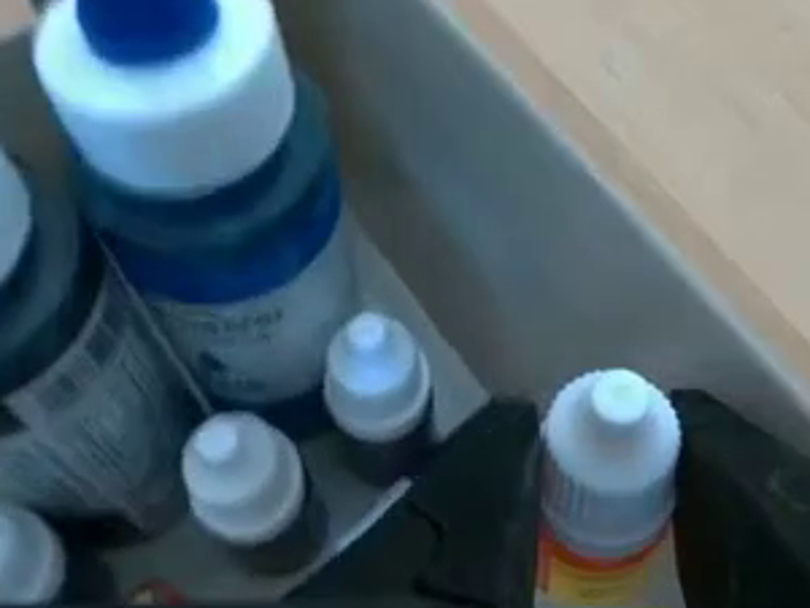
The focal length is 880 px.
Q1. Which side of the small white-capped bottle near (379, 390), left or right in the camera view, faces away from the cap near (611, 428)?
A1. Left.

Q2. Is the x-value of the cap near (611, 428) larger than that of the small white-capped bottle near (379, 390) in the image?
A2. Yes.

